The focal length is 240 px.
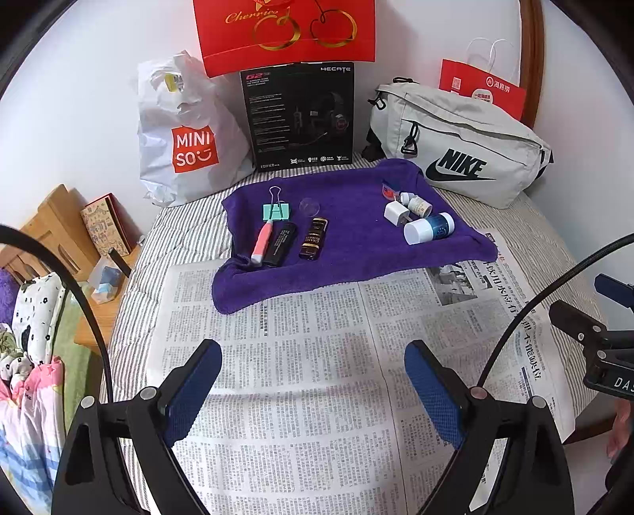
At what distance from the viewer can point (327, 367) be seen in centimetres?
23.3

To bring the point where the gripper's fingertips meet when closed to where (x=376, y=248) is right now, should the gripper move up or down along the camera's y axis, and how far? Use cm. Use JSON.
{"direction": "up", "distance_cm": 7.2}

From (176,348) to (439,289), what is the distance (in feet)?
1.10

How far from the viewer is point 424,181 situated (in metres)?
0.38

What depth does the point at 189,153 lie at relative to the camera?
0.35 metres

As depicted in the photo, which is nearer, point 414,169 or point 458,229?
point 458,229

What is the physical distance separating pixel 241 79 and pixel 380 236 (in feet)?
1.23

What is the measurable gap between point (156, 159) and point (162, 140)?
4.0 cm

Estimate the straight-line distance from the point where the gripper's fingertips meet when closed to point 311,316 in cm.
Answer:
14.6

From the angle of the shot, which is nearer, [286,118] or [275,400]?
[275,400]

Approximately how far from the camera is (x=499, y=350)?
21.7 cm

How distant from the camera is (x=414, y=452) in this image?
0.552 feet

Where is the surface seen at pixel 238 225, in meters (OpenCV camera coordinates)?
(-0.107, -0.071, 0.337)

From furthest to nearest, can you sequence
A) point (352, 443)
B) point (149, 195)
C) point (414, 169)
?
1. point (149, 195)
2. point (414, 169)
3. point (352, 443)

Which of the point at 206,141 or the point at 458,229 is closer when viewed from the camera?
the point at 458,229

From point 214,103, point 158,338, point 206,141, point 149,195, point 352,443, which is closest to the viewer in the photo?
point 352,443

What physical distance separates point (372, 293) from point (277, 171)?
35.5 cm

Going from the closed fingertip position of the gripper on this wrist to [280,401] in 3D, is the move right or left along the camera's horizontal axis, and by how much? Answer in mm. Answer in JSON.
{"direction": "left", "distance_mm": 30}

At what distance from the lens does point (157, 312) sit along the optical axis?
29.1 cm

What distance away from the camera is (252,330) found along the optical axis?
0.27 meters

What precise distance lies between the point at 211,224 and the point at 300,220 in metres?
0.16

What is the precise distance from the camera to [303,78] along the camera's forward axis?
0.34 m

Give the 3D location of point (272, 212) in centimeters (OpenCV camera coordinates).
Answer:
(-6.4, -9.8, 37.2)

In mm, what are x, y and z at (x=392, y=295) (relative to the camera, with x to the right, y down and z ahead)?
(97, 25, 284)

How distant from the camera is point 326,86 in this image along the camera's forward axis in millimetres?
353

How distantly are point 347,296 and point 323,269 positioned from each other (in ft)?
0.15

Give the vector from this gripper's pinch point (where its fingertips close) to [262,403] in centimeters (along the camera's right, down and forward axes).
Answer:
(-4.9, 9.0, 7.9)
